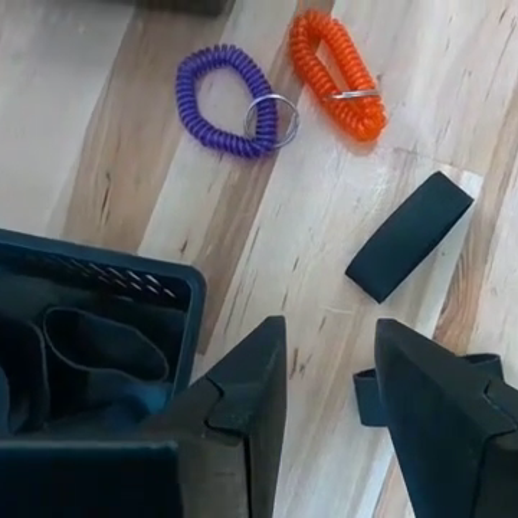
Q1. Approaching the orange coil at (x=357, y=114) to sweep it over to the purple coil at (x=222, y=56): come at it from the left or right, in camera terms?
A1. right

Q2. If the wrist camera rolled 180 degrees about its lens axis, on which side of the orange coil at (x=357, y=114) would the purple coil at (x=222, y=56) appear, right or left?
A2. right

